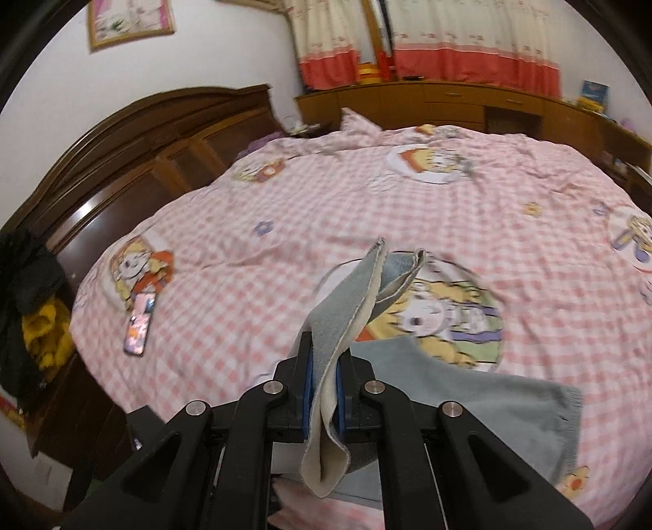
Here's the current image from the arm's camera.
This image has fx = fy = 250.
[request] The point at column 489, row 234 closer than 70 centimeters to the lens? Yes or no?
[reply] Yes.
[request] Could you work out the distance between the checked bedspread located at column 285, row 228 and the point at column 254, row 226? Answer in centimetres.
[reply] 10.1
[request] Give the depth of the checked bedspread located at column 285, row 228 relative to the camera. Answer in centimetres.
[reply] 59.2
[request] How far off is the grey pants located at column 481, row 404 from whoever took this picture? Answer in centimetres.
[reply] 22.7
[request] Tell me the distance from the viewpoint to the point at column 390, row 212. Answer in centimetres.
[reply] 55.0
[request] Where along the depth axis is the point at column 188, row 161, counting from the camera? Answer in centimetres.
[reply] 98.9
